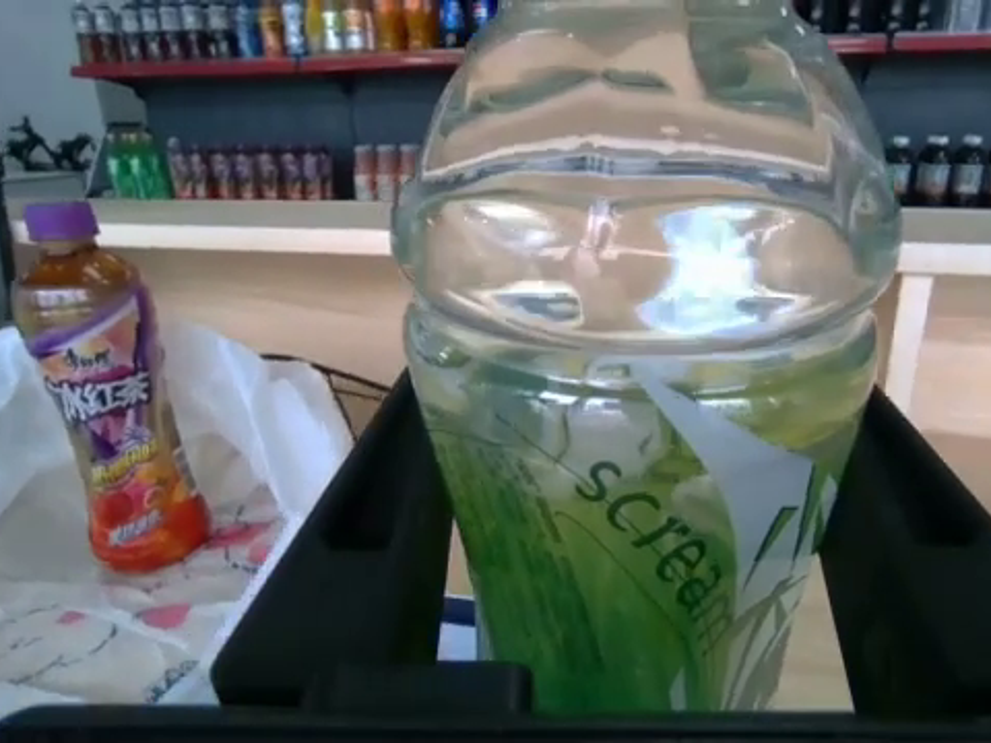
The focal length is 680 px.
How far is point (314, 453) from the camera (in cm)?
40.5
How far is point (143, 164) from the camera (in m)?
1.871
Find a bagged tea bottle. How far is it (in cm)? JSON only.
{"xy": [106, 413], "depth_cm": 37.2}
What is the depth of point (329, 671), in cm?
6.4
